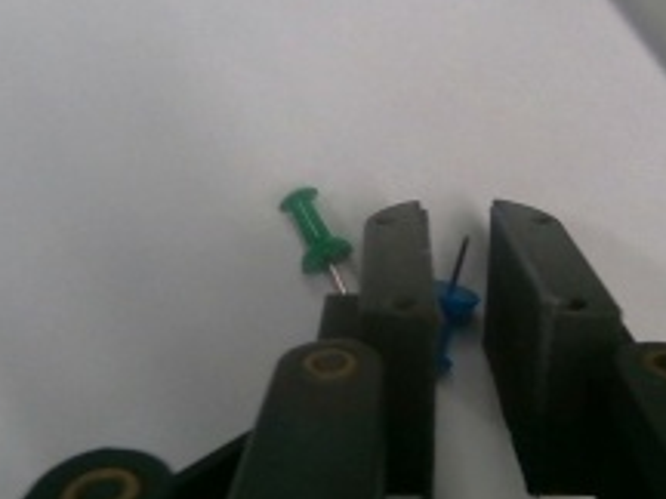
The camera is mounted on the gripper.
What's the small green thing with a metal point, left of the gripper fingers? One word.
Pushpin
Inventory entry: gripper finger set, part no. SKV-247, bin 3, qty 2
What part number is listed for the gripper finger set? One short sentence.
The part number is SKV-247.
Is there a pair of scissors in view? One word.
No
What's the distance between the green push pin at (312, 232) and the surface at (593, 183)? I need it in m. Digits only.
0.048
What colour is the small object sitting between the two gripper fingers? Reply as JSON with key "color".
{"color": "blue"}
